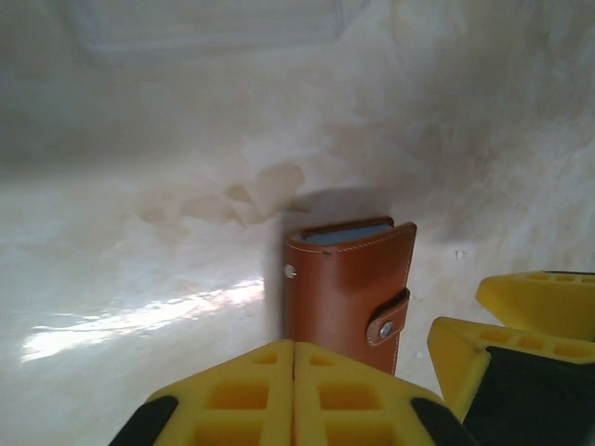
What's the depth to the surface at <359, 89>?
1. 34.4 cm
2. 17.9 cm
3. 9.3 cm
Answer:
2.
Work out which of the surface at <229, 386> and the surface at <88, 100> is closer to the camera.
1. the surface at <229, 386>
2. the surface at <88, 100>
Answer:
1.
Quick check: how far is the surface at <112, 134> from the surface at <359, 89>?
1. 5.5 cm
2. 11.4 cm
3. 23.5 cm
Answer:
2.
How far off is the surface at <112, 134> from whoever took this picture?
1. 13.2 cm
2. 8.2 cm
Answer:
1.
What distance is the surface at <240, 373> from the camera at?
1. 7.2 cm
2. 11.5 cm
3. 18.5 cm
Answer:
1.
